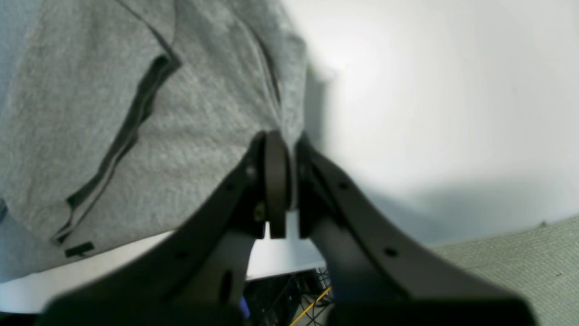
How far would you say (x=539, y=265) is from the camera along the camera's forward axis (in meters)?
0.649

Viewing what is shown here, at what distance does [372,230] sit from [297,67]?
0.074 metres

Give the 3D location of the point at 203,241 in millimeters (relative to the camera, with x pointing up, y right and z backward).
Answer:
(-19, -21, -62)

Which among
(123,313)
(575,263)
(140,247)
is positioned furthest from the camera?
(575,263)

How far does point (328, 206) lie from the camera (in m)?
0.077

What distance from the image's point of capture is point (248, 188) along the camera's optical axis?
8.4 cm

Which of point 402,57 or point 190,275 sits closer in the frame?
point 190,275

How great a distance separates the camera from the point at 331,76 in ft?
0.361

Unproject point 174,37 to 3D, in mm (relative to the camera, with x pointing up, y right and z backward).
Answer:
(67, -62, -135)

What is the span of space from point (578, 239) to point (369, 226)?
35.99 inches

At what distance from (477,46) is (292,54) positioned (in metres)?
0.070

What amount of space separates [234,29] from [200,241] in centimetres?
9.7

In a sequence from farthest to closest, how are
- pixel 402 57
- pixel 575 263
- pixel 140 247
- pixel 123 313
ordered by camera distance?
pixel 575 263, pixel 140 247, pixel 402 57, pixel 123 313

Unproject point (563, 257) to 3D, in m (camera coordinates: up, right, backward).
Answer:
(-0.240, 0.698, -0.636)

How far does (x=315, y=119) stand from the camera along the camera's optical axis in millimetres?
111

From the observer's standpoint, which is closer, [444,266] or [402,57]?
[444,266]

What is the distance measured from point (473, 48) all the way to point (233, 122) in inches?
4.19

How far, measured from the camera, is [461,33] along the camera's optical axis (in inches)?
3.72

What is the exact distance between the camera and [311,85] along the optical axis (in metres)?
0.109

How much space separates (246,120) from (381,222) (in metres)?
0.084

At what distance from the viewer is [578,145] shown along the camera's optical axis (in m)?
0.091

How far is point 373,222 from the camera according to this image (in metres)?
0.066
